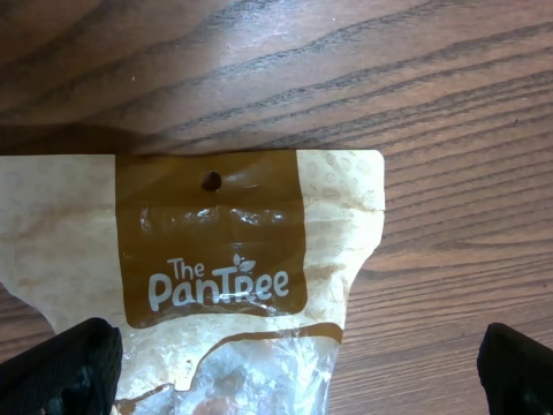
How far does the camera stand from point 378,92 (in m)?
0.157

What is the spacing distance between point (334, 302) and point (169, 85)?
0.366 feet

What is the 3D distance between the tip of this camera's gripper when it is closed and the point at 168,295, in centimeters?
6.1

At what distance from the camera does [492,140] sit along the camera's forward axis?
0.176 m

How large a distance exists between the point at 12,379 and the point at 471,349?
0.841 feet

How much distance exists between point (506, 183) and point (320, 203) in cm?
10.8

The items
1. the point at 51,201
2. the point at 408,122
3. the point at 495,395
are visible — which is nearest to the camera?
the point at 495,395

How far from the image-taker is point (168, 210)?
0.451 ft

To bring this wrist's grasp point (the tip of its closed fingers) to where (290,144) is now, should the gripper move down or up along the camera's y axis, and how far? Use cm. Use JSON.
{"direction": "up", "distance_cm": 6.1}

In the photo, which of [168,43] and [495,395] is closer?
[495,395]

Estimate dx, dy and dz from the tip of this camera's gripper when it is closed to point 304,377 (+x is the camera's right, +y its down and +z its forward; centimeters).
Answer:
(1.0, 4.5, 7.7)

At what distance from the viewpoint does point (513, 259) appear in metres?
0.213

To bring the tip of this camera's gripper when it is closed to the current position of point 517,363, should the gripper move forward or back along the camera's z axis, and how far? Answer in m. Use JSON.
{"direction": "back", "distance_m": 0.017}

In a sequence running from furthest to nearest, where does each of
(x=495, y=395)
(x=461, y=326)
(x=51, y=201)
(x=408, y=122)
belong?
(x=461, y=326) → (x=408, y=122) → (x=51, y=201) → (x=495, y=395)

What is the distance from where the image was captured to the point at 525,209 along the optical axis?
0.199 metres

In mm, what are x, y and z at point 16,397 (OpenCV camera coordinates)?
(-45, 33, 66)

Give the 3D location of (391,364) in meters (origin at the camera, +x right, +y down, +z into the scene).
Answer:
(0.072, 0.099, 0.231)

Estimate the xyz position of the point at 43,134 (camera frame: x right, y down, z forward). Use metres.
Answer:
(-0.085, -0.027, 0.140)

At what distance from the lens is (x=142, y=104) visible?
0.465ft

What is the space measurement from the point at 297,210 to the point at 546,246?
167mm

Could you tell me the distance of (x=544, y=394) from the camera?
70 millimetres

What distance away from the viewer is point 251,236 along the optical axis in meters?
0.144

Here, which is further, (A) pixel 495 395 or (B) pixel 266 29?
(B) pixel 266 29

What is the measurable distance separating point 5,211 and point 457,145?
0.189 m

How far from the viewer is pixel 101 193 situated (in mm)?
134

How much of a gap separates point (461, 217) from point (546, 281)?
0.301ft

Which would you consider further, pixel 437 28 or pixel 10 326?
pixel 10 326
